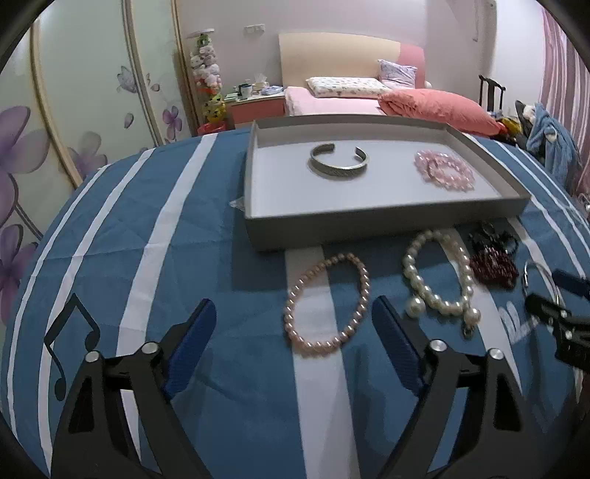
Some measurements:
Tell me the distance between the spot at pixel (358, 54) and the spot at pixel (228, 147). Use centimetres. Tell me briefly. distance from the spot at pixel (358, 54) to the spot at pixel (228, 147) is roughly 209.3 centimetres
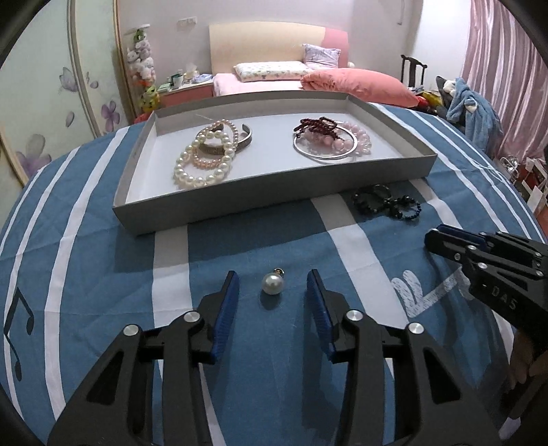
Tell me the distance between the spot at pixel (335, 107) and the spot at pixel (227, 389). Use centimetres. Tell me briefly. distance from the spot at pixel (335, 107) to the spot at pixel (227, 389) is roughly 38.5 centimetres
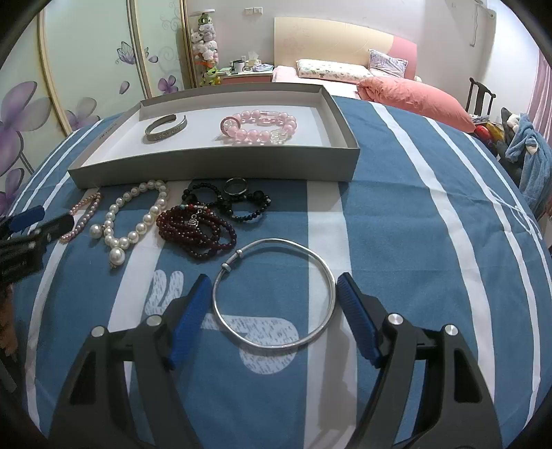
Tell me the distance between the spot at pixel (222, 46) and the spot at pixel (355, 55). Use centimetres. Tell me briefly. distance from the spot at pixel (222, 46) to the spot at pixel (355, 55) is roughly 129.9 centimetres
